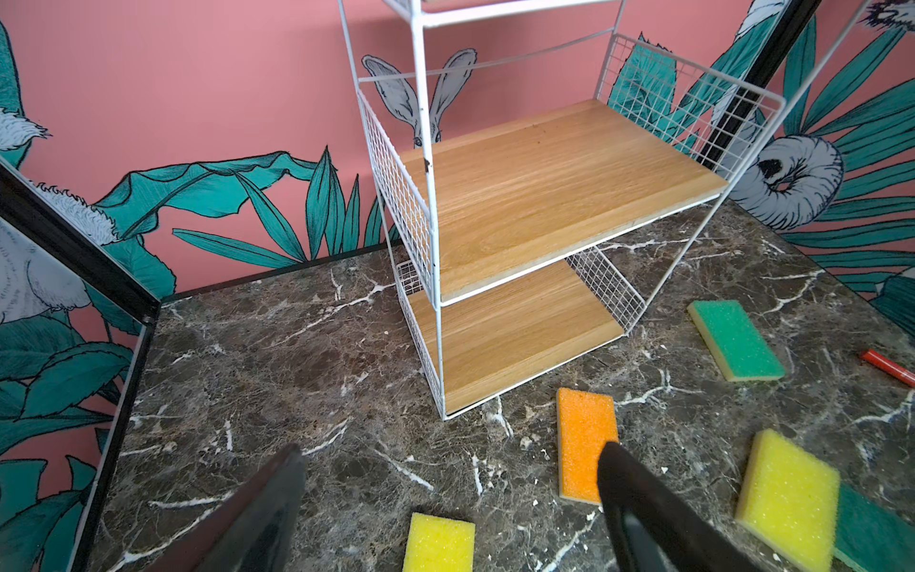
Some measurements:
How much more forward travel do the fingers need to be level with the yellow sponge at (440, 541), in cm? 12.0 centimeters
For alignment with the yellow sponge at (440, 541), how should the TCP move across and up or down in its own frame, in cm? left 0.6 centimeters, then down 29.0 centimeters
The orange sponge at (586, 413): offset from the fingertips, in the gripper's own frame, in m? right 0.178 meters, then down 0.239 meters, then forward 0.226 meters
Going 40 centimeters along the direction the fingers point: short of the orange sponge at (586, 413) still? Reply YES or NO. NO
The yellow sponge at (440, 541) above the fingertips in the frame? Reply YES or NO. NO
